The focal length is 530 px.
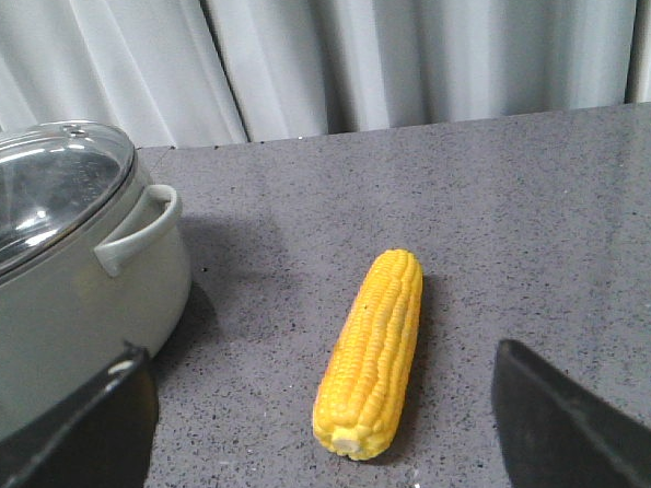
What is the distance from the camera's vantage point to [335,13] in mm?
612

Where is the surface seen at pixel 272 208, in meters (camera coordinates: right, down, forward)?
(-0.055, -0.037, 0.559)

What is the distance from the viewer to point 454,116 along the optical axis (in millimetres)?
657

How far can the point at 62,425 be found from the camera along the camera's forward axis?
8.4 centimetres

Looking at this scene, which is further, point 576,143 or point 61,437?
point 576,143

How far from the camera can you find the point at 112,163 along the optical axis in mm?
418

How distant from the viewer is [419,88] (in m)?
0.66

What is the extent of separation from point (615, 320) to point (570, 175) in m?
0.18

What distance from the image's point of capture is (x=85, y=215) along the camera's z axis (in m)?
0.33

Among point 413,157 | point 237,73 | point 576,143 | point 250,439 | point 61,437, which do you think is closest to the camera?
point 61,437

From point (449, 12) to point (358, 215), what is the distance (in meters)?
0.26

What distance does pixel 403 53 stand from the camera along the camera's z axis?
0.63 m

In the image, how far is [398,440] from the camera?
0.32 m

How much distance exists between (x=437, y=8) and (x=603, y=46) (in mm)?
177

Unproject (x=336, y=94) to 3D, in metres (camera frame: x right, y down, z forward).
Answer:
(0.014, -0.192, 0.687)

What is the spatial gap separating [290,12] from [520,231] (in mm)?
359

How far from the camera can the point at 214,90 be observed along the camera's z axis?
0.67 metres

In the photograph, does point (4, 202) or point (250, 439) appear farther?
point (4, 202)

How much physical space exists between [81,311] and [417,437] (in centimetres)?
21.9

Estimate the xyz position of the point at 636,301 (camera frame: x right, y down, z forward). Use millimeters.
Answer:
(210, 39, 369)

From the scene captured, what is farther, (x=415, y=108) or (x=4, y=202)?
(x=415, y=108)

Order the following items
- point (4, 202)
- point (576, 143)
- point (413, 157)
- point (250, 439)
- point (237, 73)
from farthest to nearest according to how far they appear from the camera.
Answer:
point (237, 73) > point (413, 157) > point (576, 143) > point (4, 202) > point (250, 439)

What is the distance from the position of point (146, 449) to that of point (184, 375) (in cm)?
31.3
